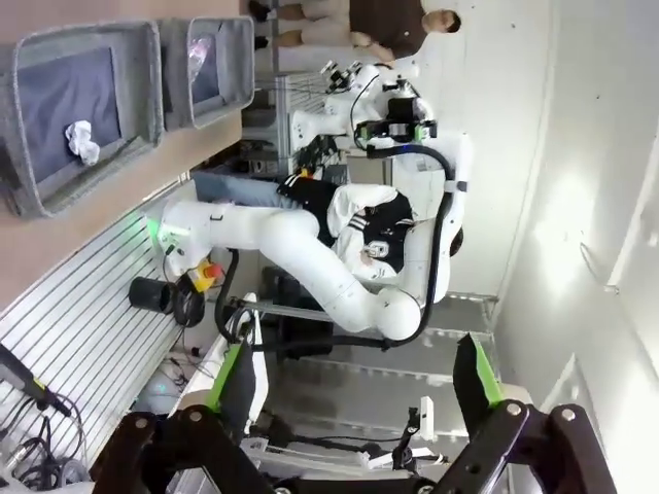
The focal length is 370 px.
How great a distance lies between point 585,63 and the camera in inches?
85.21

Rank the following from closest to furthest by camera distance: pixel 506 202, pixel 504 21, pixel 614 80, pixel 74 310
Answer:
pixel 74 310, pixel 614 80, pixel 504 21, pixel 506 202

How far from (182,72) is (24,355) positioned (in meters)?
0.595

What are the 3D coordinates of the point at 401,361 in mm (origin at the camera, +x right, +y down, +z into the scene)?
(693, 1112, 3668)

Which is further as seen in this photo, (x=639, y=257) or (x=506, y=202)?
(x=506, y=202)

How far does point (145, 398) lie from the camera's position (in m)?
0.889

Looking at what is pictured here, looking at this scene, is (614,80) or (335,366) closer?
(614,80)

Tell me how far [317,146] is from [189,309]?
157.5cm

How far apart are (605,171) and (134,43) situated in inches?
104.88

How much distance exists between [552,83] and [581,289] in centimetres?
191.3

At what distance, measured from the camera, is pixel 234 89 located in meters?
0.850

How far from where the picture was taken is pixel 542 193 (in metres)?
3.158

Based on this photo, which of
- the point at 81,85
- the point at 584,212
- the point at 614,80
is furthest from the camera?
the point at 584,212

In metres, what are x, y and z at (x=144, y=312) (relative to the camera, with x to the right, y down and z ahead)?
(-0.499, 0.158, 0.896)

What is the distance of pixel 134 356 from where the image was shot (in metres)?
0.851

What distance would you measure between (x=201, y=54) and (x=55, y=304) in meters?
0.568

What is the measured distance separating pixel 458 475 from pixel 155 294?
882mm

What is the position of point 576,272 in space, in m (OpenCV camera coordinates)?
(1.811, 0.145, 2.376)

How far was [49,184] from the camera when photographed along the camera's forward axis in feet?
1.317

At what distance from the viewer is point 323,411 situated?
10.616 feet

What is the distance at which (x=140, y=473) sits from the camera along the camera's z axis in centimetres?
7.3

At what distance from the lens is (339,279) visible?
0.855 m

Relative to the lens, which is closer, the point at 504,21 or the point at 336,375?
the point at 504,21
